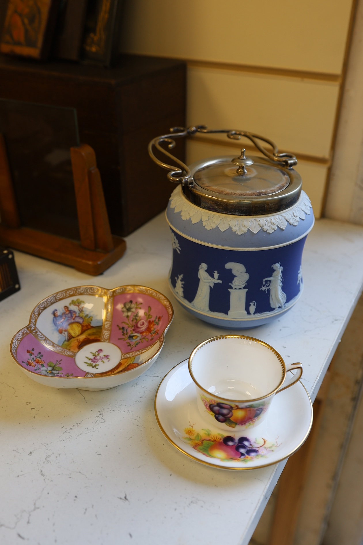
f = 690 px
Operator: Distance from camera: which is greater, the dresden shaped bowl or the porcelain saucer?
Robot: The dresden shaped bowl
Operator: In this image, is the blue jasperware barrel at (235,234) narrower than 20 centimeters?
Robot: Yes
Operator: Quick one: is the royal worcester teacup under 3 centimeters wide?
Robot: No
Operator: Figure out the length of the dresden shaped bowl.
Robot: 13.7 centimeters
